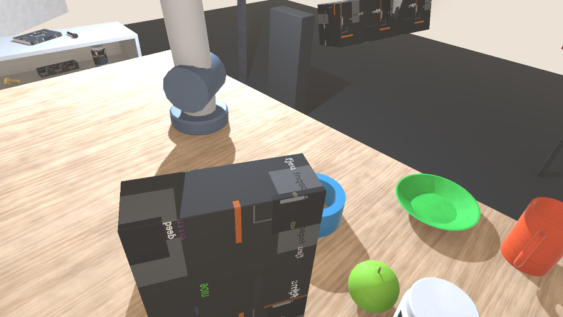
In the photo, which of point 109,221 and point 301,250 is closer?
point 301,250

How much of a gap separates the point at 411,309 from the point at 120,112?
0.745 meters

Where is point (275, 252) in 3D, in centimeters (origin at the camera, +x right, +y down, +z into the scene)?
(-0.6, 8.8, 31.5)

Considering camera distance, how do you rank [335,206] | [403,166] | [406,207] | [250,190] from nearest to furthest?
1. [250,190]
2. [335,206]
3. [406,207]
4. [403,166]

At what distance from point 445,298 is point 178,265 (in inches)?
10.44

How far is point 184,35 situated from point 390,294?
0.558m

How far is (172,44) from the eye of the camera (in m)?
0.657

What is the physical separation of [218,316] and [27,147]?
583mm

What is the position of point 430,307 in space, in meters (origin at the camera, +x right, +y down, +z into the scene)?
(0.147, 0.147, 0.332)

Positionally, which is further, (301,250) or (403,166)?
(403,166)

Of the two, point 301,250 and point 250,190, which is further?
point 301,250

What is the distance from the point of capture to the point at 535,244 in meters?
0.444

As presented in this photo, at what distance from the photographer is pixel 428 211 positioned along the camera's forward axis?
0.585 meters

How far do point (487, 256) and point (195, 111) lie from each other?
1.945ft

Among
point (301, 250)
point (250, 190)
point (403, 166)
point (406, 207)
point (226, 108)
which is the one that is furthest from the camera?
point (226, 108)

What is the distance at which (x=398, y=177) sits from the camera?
26.14 inches

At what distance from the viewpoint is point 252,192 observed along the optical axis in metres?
0.279

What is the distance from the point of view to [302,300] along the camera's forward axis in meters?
0.386

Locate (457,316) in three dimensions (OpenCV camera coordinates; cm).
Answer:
(17.1, 15.3, 32.6)

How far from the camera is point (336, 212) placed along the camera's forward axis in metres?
0.511

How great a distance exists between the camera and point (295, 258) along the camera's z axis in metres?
0.331

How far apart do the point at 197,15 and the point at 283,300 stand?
524 mm

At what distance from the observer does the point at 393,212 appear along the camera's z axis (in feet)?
1.915
